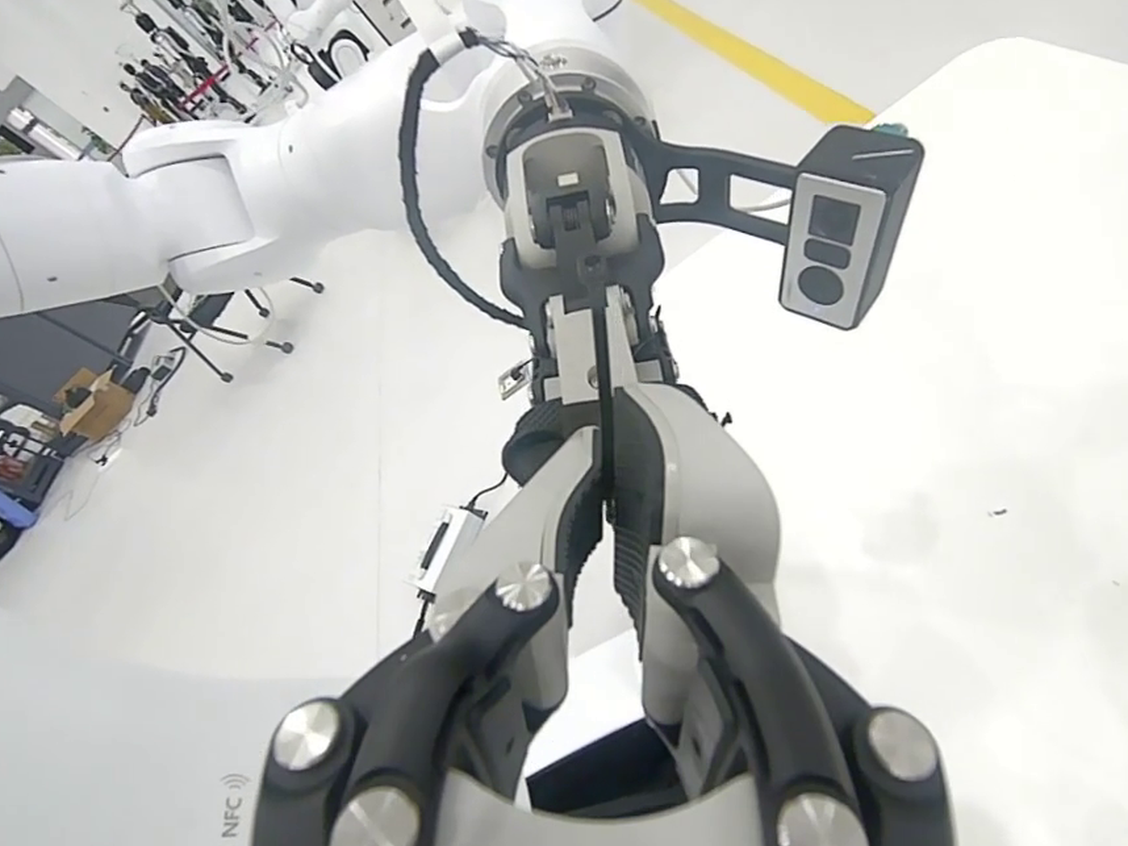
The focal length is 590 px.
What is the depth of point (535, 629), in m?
0.083
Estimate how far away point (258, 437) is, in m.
2.800
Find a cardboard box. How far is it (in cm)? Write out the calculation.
Position in the image: (107, 403)
Edge pixels: (63, 432), (114, 381)
Size in pixels = sqrt((114 - 63)**2 + (432 - 381)**2) = 72 px
Real size ~ 45.8 cm
Depth = focal length * real size / size in pixels = 590 * 45.8 / 72 = 375.3 cm
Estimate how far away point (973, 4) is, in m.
1.713
